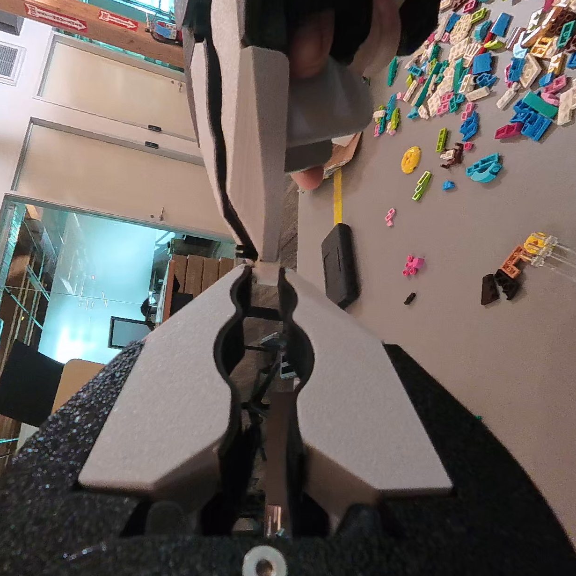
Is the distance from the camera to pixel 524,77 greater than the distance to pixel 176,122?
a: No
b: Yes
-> a: No
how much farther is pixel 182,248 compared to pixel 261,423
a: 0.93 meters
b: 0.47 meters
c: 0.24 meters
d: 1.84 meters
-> d: 1.84 meters
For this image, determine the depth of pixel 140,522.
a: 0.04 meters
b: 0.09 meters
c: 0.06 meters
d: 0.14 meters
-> c: 0.06 meters
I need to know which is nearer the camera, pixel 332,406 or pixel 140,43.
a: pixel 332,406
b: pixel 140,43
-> a: pixel 332,406
